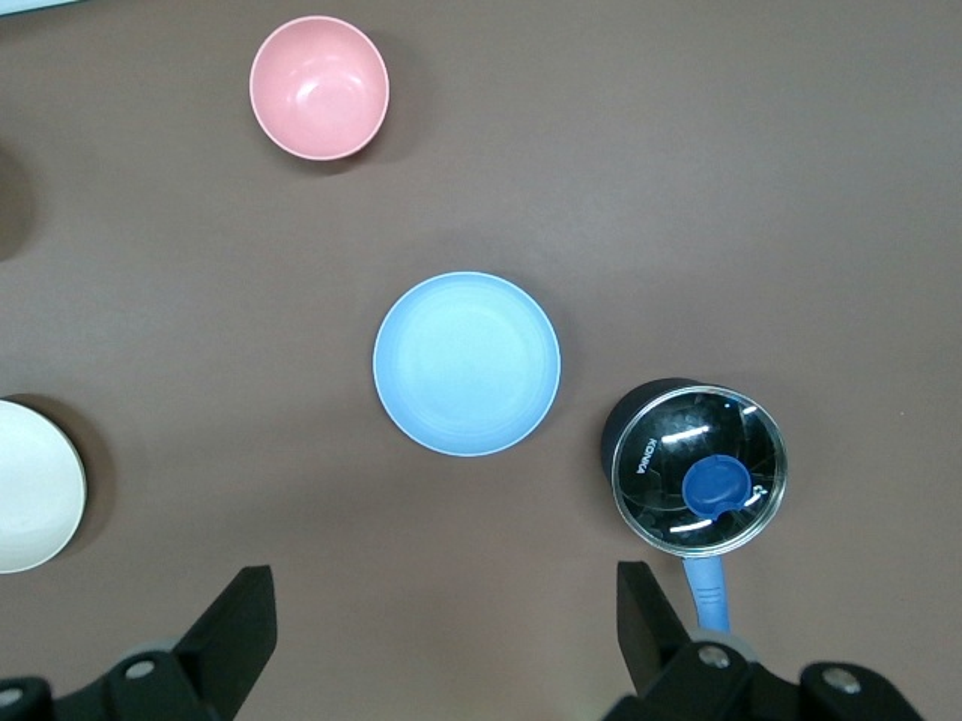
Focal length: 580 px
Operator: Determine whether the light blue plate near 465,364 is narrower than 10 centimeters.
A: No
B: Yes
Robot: A
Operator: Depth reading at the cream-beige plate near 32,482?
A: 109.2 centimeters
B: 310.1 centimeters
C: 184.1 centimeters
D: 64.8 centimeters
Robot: D
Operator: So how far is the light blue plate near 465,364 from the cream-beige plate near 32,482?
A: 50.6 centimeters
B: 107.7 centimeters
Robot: A
